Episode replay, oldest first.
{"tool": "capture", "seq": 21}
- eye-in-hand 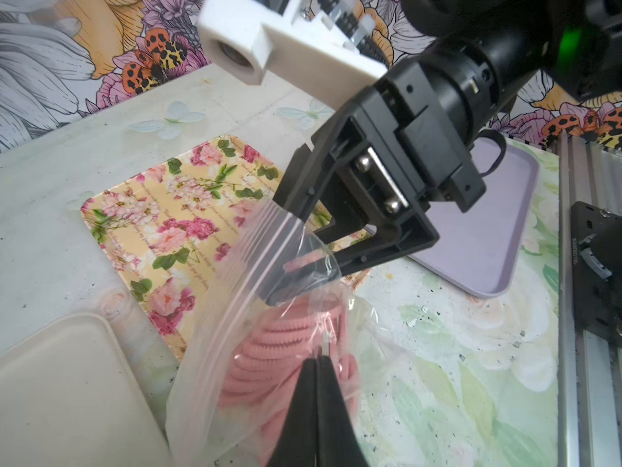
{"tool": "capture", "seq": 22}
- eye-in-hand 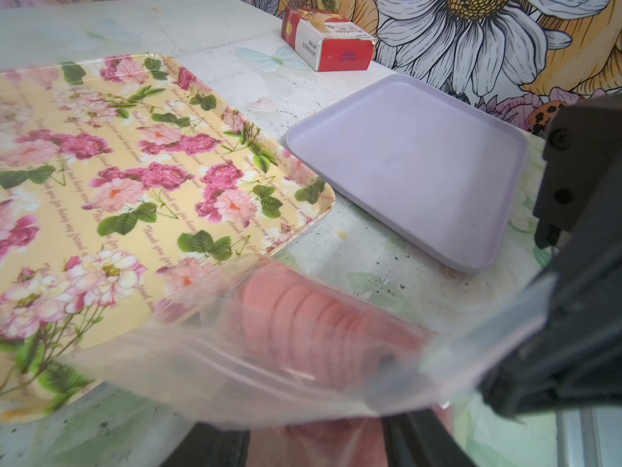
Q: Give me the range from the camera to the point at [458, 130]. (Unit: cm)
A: 35.8 cm from the camera.
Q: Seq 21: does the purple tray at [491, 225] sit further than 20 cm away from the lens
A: Yes.
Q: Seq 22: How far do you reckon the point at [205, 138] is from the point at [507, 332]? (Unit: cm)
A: They're about 26.7 cm apart.
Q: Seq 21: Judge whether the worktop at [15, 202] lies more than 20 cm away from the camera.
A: Yes.
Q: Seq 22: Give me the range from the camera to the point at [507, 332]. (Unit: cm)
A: Around 5.4 cm.
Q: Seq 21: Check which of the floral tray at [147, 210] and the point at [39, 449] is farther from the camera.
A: Probably the floral tray at [147, 210].
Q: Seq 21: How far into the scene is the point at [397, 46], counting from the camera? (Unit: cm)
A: Looks like 56.0 cm.
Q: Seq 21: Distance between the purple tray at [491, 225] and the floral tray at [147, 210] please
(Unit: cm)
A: roughly 43.6 cm
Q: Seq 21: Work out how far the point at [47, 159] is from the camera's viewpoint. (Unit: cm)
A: I'd estimate 37.8 cm.
